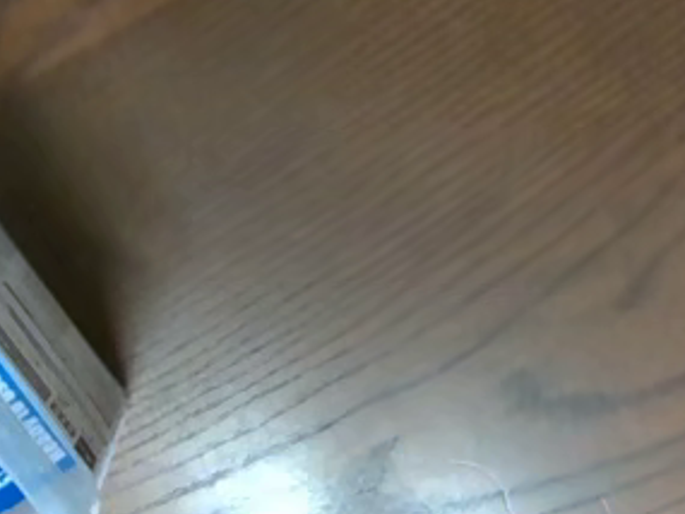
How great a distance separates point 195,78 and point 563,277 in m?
0.152

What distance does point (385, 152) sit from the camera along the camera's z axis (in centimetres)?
27.8

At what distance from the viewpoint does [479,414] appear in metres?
0.304

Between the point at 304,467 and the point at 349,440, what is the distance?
2.1 centimetres

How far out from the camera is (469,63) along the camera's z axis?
0.272 m

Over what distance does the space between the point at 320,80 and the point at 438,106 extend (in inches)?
1.67

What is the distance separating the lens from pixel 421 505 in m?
0.313

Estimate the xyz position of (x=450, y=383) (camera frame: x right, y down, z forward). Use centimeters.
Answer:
(4.2, 4.8, 30.0)

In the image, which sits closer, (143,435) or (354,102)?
(354,102)

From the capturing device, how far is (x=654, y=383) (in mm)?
305

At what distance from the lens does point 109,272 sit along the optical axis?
283 mm

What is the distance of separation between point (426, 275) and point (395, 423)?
0.199 ft

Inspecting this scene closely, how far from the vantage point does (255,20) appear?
0.868 ft

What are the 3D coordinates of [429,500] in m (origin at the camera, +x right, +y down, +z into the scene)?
(0.035, 0.097, 0.312)

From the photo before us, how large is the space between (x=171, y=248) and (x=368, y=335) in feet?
0.261

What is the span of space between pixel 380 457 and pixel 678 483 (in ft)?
0.403

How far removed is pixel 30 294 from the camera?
0.267 m

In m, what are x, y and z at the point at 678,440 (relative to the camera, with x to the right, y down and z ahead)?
(0.135, 0.073, 0.312)

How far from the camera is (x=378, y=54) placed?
0.885ft

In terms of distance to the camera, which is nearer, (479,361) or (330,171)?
(330,171)

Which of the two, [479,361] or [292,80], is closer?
[292,80]
